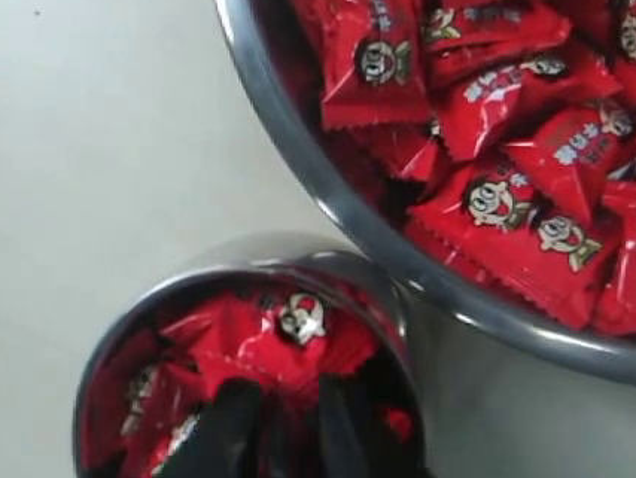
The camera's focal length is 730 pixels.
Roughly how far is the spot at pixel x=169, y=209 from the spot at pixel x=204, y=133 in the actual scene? Somewhere around 25 mm.
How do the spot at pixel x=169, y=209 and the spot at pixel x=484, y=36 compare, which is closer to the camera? The spot at pixel x=484, y=36.
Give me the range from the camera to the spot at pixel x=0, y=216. Depth: 222 mm.
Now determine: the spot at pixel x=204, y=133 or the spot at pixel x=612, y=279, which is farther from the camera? The spot at pixel x=204, y=133 sits farther back.
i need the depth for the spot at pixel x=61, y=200 Looks like 220 mm.
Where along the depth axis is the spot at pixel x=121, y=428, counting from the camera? Roughly 143 mm.
